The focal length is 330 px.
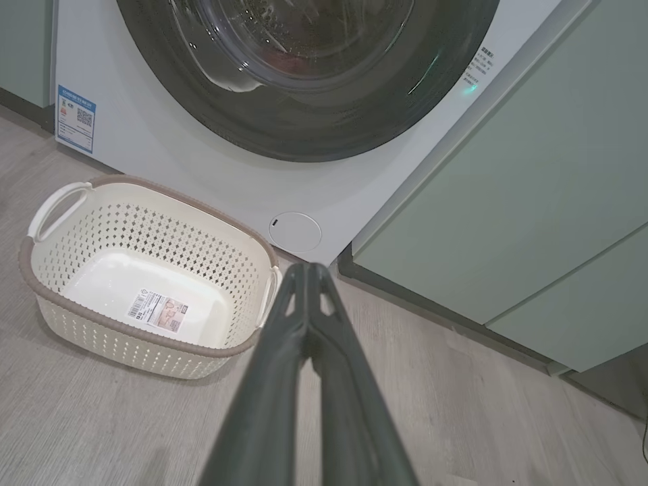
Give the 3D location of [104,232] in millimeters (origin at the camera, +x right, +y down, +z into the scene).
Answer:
(-351, -17, 519)

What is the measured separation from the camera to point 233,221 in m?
0.539

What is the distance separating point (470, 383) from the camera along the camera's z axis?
32.85 inches

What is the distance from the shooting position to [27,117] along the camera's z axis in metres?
0.640

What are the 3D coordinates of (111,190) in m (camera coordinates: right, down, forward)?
(-0.314, -0.079, 0.479)

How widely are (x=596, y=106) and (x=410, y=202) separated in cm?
31.0

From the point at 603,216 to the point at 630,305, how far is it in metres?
0.334

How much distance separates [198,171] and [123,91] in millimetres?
176

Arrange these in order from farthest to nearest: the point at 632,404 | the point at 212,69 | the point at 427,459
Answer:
the point at 632,404 → the point at 427,459 → the point at 212,69

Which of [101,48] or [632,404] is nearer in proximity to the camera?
[101,48]

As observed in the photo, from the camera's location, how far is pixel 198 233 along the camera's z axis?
55.7 cm

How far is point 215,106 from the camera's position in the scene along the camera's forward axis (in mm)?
499

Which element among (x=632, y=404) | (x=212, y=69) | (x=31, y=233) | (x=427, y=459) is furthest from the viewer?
(x=632, y=404)

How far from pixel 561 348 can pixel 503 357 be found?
0.493ft

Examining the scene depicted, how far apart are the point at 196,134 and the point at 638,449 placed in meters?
1.605

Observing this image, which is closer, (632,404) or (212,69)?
(212,69)

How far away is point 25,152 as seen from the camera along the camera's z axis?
23.65 inches

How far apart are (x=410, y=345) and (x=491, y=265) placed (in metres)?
0.262

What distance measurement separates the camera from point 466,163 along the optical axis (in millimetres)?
562

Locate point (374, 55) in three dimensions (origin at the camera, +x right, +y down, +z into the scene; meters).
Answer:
(0.072, -0.268, 0.463)

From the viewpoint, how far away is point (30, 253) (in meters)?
0.356

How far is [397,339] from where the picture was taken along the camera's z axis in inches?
31.14

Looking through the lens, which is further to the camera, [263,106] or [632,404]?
[632,404]
